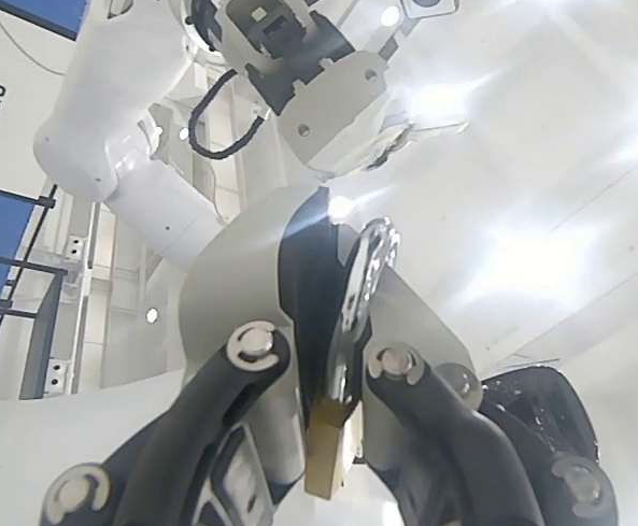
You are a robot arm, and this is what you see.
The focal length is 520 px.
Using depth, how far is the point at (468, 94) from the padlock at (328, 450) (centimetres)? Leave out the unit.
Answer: 586.8
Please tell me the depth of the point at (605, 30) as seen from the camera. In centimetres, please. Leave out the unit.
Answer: 444.5
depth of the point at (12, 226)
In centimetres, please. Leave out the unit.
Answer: 405.3
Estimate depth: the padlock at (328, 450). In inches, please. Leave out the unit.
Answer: 4.5
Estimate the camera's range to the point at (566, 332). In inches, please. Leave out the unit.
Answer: 206.6
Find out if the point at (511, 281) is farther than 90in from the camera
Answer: yes
